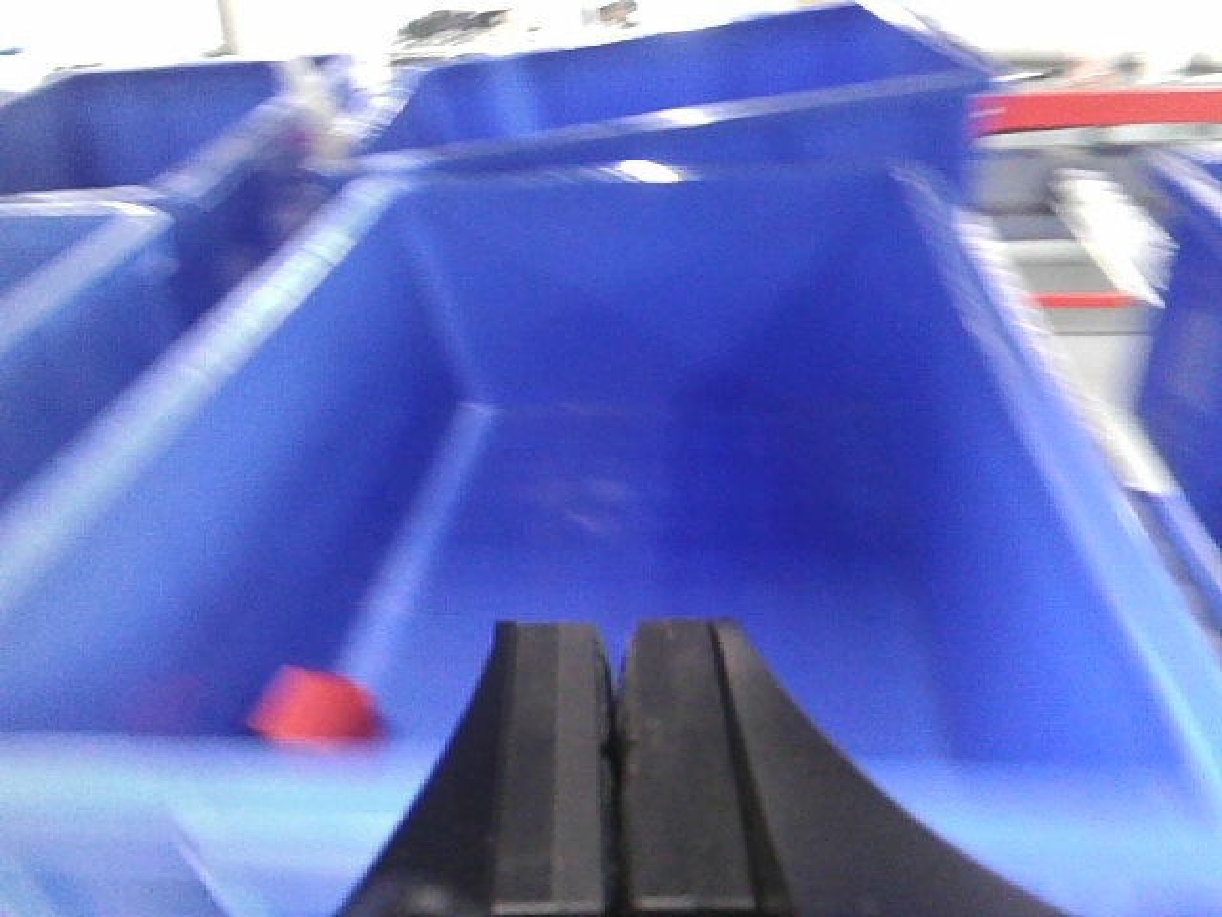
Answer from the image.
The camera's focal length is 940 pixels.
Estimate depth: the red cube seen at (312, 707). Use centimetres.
About 41.9 cm
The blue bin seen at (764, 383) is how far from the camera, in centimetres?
About 66.3 cm
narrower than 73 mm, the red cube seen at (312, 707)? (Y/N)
Y
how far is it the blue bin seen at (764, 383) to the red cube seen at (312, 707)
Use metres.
About 0.376 m
